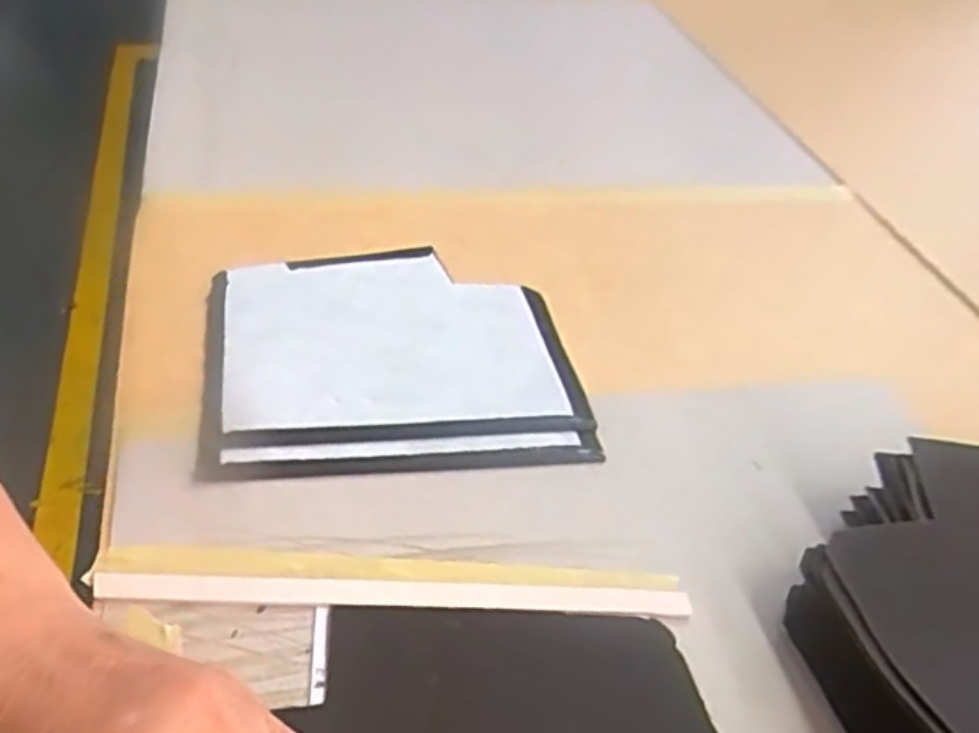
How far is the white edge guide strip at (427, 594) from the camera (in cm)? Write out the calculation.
Edge pixels: (93, 586), (692, 605)
Actual size: about 21.8 cm
Size in pixels = sqrt((692 - 93)^2 + (605 - 586)^2) = 599 px
Focal length: about 820 px
Depth = focal length * actual size / size in pixels = 820 * 21.8 / 599 = 29.8 cm
